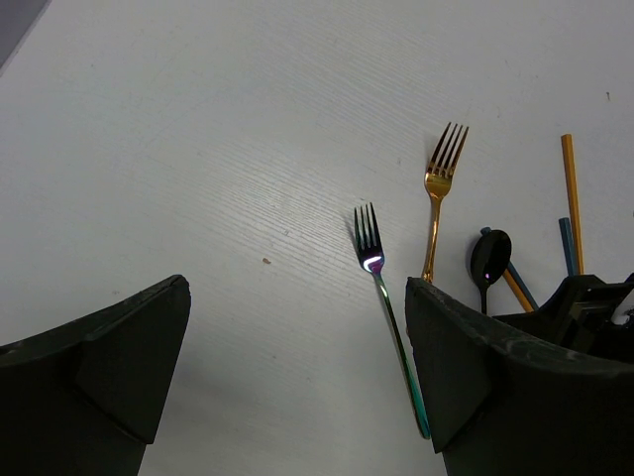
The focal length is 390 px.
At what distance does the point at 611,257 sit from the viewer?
394 mm

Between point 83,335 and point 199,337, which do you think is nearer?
point 83,335

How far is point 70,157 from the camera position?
305mm

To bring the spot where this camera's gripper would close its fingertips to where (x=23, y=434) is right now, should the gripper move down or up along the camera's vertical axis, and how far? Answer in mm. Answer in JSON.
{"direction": "down", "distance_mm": 16}

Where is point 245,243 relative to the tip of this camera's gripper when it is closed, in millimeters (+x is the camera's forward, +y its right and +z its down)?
(175, -48, -15)

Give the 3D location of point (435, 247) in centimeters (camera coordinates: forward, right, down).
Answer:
(35.4, 11.5, 0.5)

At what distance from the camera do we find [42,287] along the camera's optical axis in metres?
0.293

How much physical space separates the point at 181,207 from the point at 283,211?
0.084 metres

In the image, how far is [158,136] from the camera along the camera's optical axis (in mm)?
319

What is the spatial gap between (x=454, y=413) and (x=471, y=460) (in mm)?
12

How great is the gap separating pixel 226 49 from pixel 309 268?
0.204 meters

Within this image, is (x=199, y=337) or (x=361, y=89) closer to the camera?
(x=199, y=337)

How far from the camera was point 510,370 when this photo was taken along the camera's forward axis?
0.070 metres

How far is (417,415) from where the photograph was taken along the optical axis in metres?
0.338

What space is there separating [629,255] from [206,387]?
435mm

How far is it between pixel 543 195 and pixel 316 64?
0.841ft

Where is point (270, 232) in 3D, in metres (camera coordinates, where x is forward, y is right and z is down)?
(0.329, -0.032, -0.008)

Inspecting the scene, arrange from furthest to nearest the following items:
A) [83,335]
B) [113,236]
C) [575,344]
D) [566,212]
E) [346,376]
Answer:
1. [566,212]
2. [346,376]
3. [113,236]
4. [575,344]
5. [83,335]

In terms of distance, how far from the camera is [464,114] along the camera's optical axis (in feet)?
1.231

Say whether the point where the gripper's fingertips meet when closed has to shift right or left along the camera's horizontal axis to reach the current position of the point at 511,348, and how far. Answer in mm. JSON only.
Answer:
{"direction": "right", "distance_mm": 47}

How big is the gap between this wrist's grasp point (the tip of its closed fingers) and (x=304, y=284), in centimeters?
18.2

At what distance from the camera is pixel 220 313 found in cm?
31.5

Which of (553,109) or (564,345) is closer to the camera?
(564,345)

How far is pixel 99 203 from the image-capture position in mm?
306

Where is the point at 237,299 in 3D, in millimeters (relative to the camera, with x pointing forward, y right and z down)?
(319, -59, 48)

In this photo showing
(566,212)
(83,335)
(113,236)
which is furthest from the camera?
(566,212)

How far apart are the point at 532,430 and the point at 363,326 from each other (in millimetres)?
276
